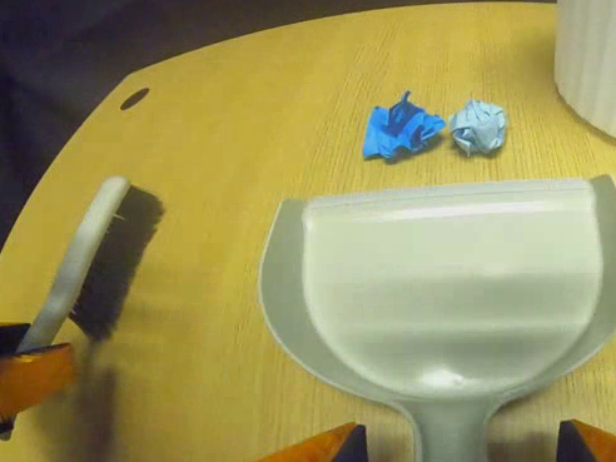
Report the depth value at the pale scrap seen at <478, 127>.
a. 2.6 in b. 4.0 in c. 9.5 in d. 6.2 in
c. 9.5 in
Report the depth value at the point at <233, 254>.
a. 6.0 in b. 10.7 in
b. 10.7 in
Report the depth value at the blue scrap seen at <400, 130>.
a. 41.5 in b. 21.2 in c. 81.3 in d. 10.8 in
d. 10.8 in
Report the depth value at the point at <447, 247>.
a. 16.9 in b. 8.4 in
b. 8.4 in
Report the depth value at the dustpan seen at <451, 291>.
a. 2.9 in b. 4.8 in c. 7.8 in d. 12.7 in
c. 7.8 in
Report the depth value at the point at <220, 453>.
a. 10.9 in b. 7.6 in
b. 7.6 in
